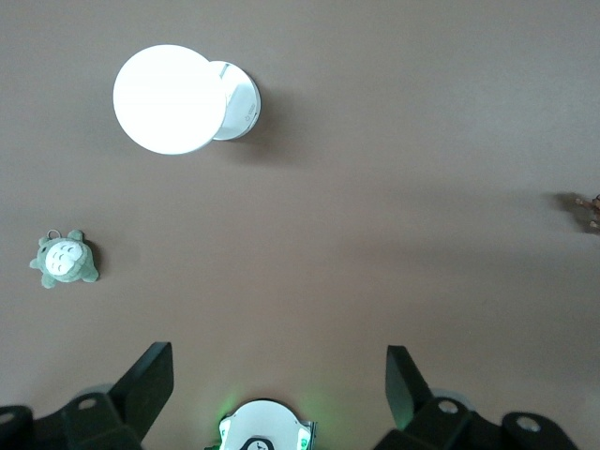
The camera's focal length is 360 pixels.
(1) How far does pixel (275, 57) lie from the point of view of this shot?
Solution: 57.4 cm
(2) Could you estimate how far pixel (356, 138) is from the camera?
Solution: 59.9 cm
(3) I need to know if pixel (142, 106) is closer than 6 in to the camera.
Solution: no
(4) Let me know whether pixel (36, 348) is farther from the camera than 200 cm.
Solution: no
